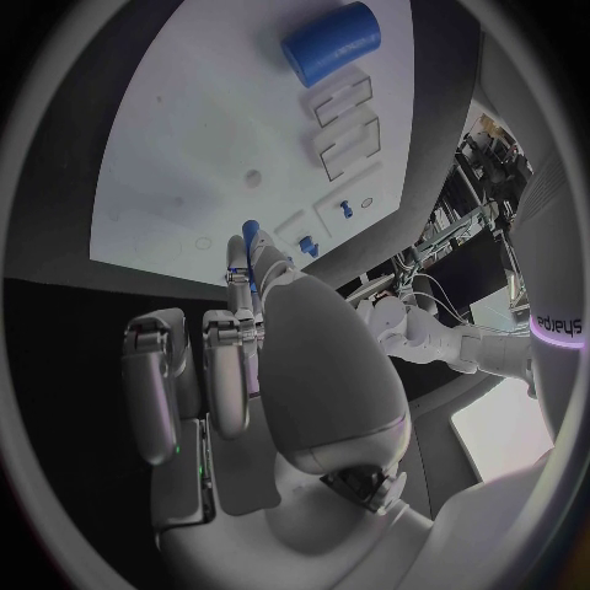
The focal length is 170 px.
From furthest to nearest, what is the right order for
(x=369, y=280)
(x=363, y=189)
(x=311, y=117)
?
(x=369, y=280) > (x=363, y=189) > (x=311, y=117)

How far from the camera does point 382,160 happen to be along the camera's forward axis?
0.586 ft

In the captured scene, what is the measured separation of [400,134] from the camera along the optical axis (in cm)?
14.6

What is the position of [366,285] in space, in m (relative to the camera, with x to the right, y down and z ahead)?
(0.812, -0.079, 1.661)

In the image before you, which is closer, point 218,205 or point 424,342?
point 218,205

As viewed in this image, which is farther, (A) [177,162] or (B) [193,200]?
(B) [193,200]

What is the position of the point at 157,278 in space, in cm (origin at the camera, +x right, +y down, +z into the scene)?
(-21.5, -2.2, 21.9)

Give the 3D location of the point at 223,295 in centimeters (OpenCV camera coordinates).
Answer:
(-15.6, 0.1, 36.7)

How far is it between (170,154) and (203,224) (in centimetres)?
8.7

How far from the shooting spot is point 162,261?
196 mm

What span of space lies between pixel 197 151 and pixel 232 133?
3.2cm

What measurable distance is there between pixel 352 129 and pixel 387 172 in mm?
124

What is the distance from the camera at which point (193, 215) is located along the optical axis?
16.2cm

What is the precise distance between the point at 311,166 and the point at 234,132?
3.62 inches

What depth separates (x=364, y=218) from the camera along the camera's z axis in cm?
29.5

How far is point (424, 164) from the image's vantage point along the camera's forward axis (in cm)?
20.4

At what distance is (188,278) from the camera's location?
25.7cm

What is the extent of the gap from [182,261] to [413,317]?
0.467 m

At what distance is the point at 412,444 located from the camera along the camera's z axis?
4.664 ft

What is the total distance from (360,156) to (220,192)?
154 millimetres

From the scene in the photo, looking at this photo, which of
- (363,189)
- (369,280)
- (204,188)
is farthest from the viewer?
(369,280)

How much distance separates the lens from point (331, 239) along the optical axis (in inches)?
12.83

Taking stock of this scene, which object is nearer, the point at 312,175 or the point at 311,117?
the point at 311,117
